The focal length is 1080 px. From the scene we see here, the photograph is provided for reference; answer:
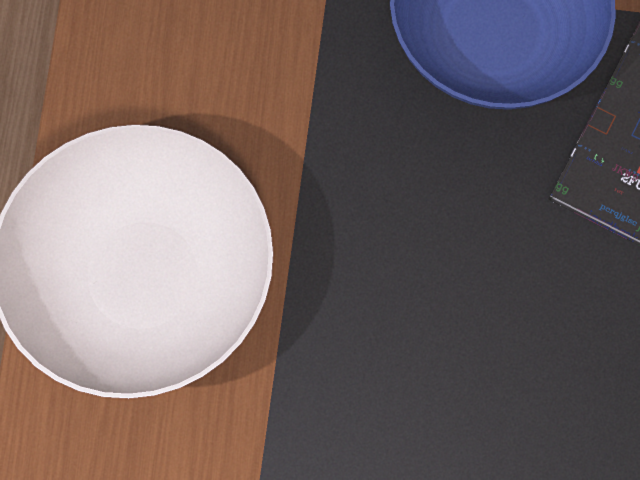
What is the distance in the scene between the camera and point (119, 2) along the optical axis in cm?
84.5

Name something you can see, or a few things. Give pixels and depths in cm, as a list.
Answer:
- bowl [132,261]: 78.4 cm

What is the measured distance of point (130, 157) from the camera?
2.550ft

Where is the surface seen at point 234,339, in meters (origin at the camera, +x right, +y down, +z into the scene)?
(-0.058, 0.067, 0.727)

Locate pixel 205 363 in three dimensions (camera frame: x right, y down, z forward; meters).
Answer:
(-0.077, 0.083, 0.727)

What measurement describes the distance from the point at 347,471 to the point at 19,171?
1.05m

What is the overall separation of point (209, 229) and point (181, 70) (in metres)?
0.13

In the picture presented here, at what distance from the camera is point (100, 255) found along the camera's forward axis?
78.5cm

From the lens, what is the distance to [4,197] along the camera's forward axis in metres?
1.63

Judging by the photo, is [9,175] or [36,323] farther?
[9,175]

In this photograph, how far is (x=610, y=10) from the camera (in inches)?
31.36

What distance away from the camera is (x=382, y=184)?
804 millimetres

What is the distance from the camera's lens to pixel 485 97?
805 millimetres

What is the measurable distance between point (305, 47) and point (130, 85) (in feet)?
0.45

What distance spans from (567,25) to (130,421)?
44.3 cm

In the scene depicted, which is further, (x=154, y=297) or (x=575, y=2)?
(x=575, y=2)

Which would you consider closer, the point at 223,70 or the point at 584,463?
the point at 584,463

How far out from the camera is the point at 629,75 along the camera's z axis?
81.9 cm
